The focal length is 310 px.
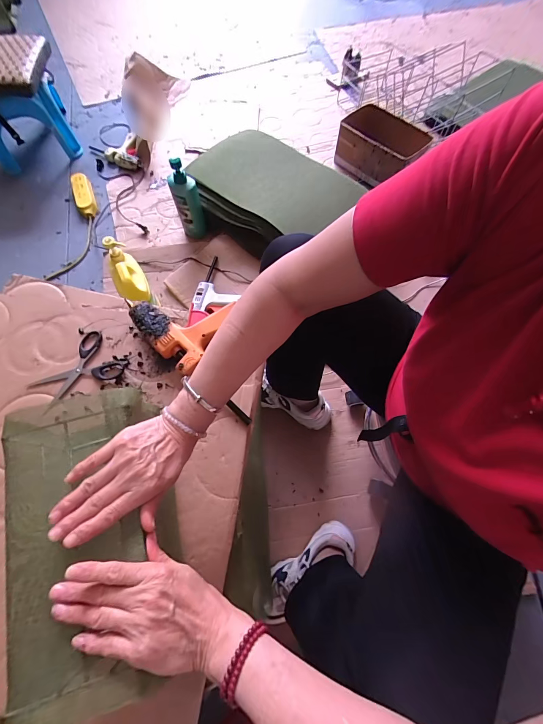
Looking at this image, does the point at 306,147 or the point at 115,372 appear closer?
the point at 115,372

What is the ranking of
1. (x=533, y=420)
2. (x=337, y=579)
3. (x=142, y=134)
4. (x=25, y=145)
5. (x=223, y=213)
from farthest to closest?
(x=142, y=134)
(x=25, y=145)
(x=223, y=213)
(x=337, y=579)
(x=533, y=420)

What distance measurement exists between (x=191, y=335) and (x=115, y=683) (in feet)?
1.32

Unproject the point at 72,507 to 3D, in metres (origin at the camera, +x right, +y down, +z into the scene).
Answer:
(-0.200, 0.146, 0.311)

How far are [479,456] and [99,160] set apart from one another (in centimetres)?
145.8

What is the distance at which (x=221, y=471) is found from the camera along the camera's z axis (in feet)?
1.54

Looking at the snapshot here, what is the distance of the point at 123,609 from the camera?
28.1 centimetres

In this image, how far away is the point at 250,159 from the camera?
0.97 m

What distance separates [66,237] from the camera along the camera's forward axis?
3.432ft

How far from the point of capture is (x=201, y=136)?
124.7 cm

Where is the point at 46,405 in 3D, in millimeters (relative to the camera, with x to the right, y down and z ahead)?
(-360, 69, 495)

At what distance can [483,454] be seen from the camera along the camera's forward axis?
10.10 inches

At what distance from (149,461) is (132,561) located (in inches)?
3.74

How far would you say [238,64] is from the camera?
142.0 cm

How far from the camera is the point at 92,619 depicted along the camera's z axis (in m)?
0.28

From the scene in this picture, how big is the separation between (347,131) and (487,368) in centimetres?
117.0

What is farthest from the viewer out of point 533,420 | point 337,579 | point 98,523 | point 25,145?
point 25,145

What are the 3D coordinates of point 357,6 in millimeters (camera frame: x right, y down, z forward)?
(460, -1900, 1656)

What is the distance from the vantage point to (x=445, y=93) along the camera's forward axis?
1.14m

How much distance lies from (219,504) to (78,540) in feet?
0.64

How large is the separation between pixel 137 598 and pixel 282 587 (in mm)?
443

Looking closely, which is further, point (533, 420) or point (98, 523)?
point (98, 523)
